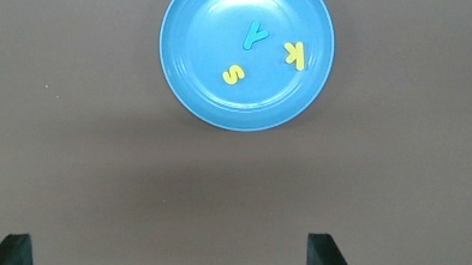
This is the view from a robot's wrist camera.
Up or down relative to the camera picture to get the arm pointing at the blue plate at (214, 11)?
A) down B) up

B

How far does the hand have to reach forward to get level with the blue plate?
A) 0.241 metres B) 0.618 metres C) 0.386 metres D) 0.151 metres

C

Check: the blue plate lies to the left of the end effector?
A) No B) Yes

A

